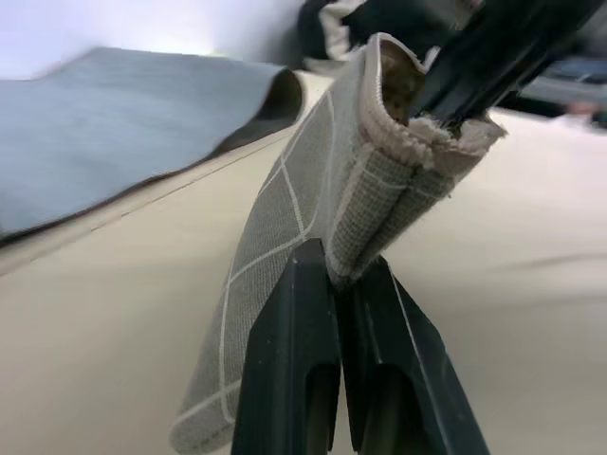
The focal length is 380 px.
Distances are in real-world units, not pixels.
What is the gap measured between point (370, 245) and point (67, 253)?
0.749 feet

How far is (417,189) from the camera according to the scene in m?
0.061

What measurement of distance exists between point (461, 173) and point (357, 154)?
0.018m

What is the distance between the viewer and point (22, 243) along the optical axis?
0.223m

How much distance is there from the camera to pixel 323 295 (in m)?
0.064

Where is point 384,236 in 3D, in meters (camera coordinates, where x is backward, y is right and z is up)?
(-0.065, 0.015, -0.002)

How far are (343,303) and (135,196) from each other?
0.254m

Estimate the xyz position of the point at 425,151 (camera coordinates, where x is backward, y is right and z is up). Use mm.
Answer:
(-58, 19, 12)

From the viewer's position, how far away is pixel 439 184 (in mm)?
61

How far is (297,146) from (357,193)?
89mm

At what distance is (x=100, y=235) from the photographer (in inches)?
9.75

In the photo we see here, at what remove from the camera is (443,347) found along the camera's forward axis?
0.061 metres

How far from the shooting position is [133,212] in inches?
10.57

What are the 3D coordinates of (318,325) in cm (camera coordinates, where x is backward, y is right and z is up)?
(-6.0, 0.3, -1.6)

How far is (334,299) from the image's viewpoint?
66 mm

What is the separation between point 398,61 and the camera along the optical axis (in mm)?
108
